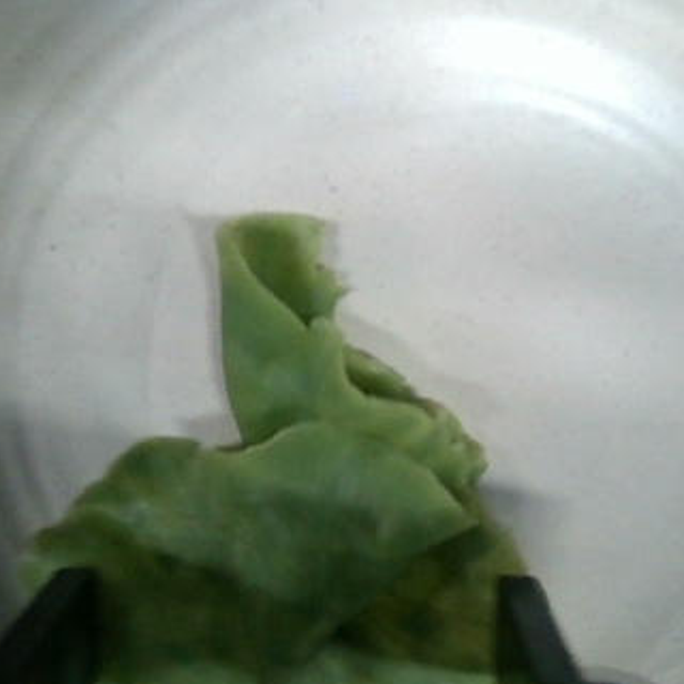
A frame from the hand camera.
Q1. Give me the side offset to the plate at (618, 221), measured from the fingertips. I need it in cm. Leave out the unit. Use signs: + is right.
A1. 5.4

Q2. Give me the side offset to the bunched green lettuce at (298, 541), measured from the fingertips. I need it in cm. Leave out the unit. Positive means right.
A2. 0.2

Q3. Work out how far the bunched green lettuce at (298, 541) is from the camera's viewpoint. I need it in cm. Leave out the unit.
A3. 13.7

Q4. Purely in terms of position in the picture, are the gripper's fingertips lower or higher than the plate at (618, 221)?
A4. lower

